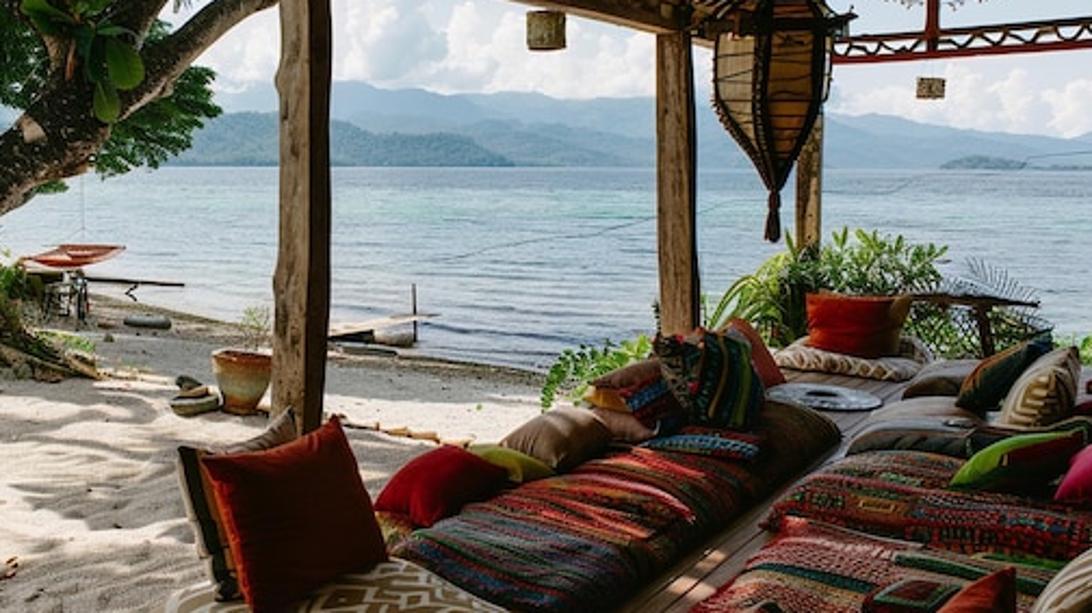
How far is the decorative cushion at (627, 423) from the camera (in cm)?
424.2
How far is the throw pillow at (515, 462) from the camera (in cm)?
374.3
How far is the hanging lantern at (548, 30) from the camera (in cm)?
550.4
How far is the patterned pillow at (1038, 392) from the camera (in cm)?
369.1
